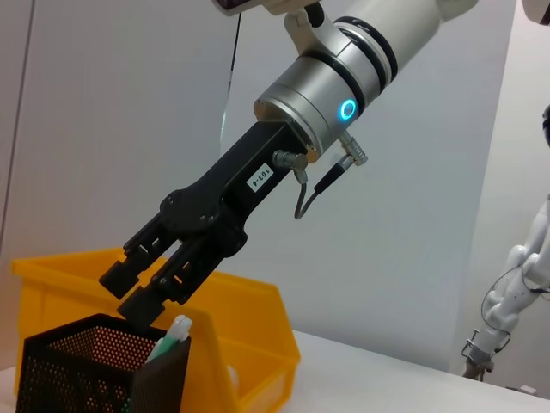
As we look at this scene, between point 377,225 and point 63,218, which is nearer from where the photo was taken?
point 63,218

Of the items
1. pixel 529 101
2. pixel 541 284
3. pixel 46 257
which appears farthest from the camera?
pixel 529 101

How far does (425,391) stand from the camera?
0.629 m

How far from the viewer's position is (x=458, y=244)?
0.756 meters

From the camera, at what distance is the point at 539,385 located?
92.86 inches

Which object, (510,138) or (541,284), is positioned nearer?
(541,284)

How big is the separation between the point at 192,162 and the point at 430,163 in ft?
1.147

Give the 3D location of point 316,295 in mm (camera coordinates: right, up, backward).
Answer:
(74, -134, -807)

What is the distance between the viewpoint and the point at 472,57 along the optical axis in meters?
0.757

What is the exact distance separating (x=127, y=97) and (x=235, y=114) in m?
0.260

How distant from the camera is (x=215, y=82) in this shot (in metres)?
0.800

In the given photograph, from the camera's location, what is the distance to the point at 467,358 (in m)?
1.911

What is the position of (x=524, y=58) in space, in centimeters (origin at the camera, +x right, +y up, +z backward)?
(109.7, 64.3, -226.8)

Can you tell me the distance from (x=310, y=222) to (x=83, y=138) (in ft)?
1.241

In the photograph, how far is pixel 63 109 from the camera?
51.7 centimetres

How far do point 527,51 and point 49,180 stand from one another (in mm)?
2273

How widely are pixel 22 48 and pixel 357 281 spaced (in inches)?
21.31

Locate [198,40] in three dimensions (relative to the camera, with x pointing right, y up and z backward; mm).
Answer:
(-99, 235, -734)

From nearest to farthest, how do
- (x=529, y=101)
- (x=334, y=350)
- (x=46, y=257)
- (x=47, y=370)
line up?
(x=47, y=370) → (x=46, y=257) → (x=334, y=350) → (x=529, y=101)

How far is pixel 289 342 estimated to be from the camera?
48.7 cm

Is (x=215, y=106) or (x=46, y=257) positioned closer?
(x=46, y=257)

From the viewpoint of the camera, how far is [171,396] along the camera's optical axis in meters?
0.330

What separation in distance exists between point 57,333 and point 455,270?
590 mm
